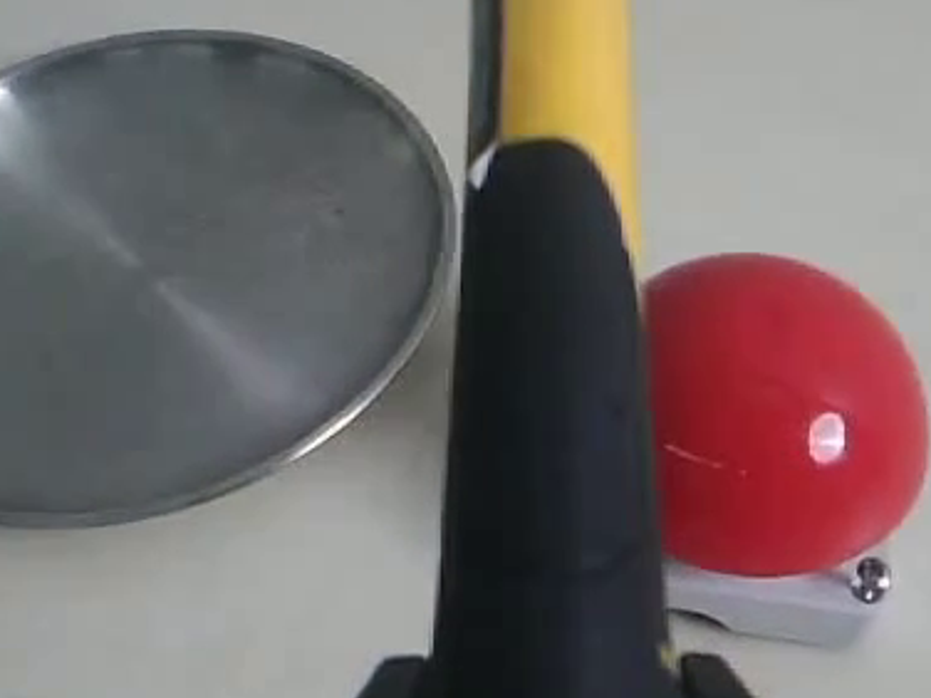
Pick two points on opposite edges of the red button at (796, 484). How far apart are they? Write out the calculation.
Actual span ≈ 9.7 cm
Endpoints: (778, 256), (810, 644)
Span in pixels = √((810 − 778)² + (644 − 256)²) = 389 px
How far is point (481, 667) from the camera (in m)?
0.090
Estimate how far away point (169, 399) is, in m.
0.357
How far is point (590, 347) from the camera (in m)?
0.103
